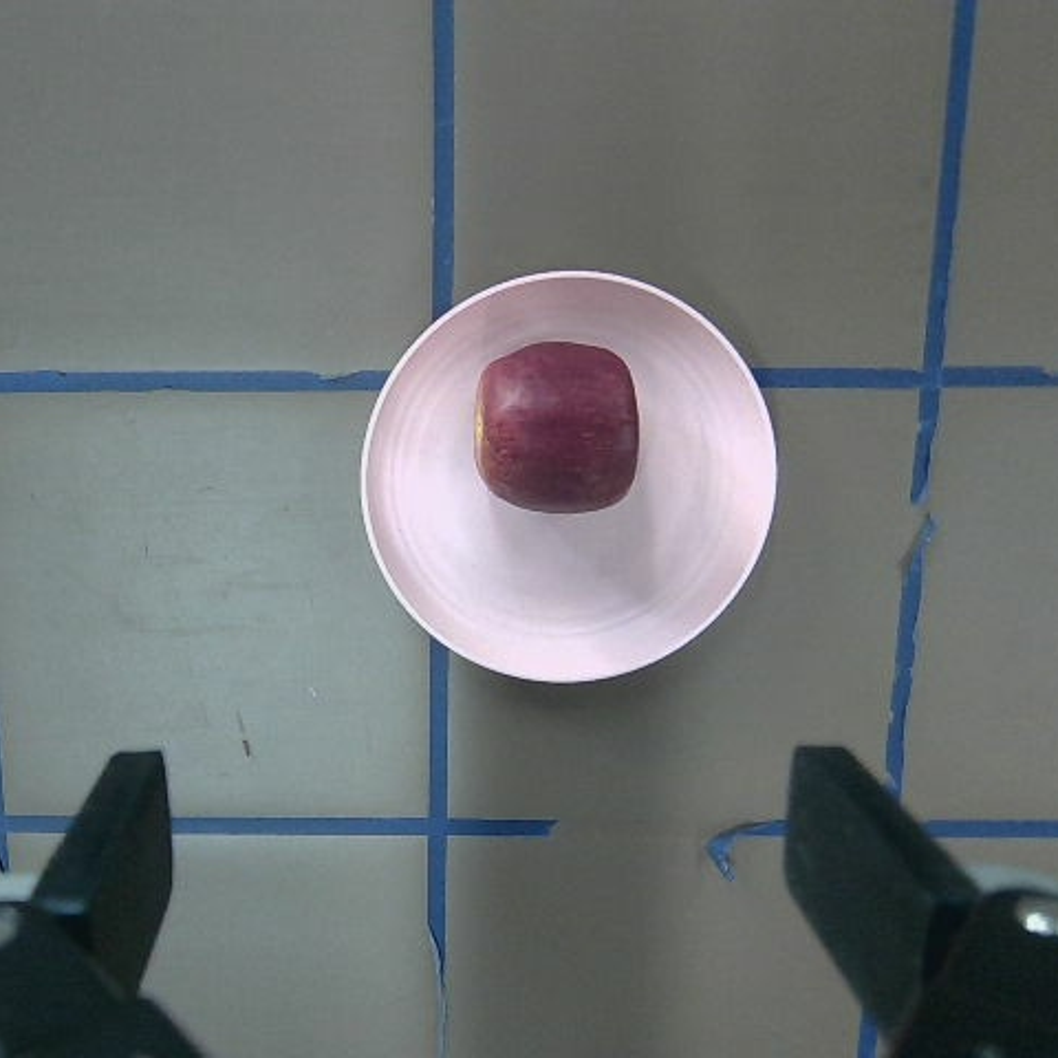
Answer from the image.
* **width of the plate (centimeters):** 19.6
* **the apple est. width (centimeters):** 6.9
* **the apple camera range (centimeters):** 43.1
